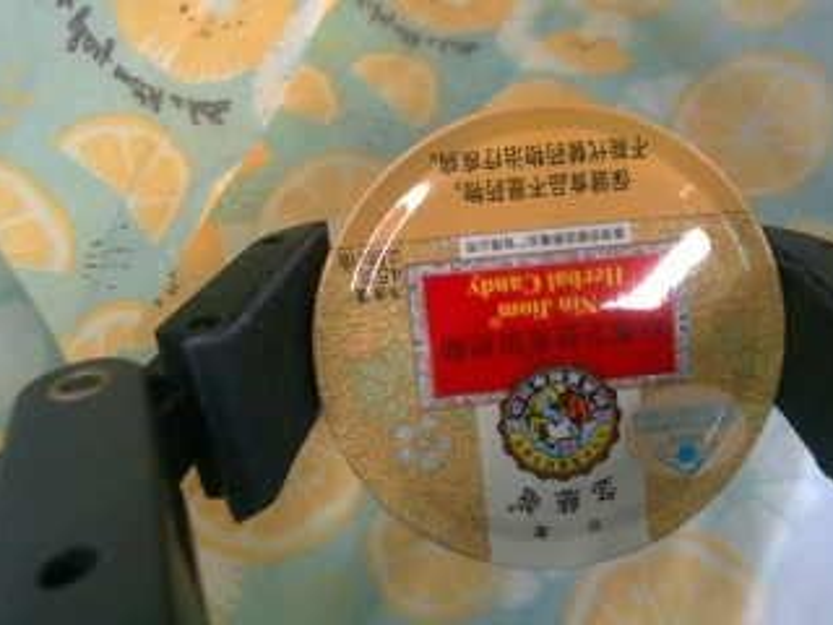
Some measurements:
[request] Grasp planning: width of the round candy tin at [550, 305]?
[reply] 2.7 in
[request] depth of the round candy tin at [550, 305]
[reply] 3.2 in
